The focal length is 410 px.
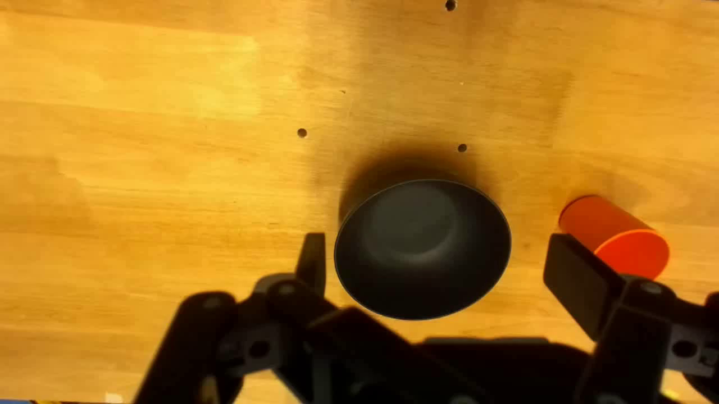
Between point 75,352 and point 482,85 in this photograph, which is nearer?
point 482,85

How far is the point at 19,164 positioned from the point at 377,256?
0.385 meters

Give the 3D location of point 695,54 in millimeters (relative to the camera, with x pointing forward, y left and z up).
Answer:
(376, -304, 137)

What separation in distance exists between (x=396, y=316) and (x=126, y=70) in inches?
13.95

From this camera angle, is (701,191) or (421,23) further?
(701,191)

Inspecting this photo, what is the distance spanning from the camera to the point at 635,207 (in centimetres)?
45.8

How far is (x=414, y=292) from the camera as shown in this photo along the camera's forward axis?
45.9 cm

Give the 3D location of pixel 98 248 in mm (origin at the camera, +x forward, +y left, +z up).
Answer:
(479, 307, -52)

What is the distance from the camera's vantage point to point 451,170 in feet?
1.417

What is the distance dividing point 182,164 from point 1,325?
0.369 m

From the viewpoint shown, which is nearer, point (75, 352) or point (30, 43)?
point (30, 43)

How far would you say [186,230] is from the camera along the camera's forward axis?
0.467 meters

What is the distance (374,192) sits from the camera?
0.376 m

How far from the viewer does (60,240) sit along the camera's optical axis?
18.63 inches

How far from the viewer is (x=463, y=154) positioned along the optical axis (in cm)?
42.3

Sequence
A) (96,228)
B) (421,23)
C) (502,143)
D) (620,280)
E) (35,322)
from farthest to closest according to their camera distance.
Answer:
(35,322) > (96,228) > (502,143) > (421,23) > (620,280)

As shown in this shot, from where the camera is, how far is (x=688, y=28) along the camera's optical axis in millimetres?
365

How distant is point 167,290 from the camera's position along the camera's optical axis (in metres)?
0.514

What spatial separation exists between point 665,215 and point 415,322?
1.044 feet

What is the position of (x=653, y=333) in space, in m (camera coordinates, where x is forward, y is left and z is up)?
(0.089, -0.063, -0.028)

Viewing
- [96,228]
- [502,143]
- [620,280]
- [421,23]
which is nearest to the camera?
[620,280]

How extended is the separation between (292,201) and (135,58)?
0.198m

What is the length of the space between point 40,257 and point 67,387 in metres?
0.247
